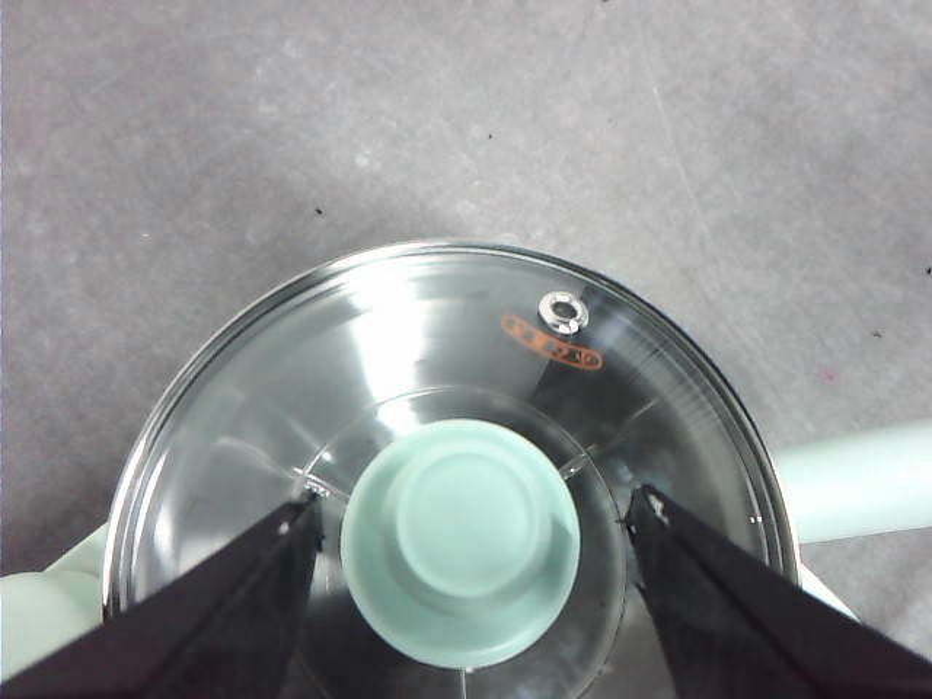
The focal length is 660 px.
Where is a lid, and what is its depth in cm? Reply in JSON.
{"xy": [386, 342], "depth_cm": 17.5}
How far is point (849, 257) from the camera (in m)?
0.355
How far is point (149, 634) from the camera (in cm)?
7.8
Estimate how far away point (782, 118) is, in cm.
38.5
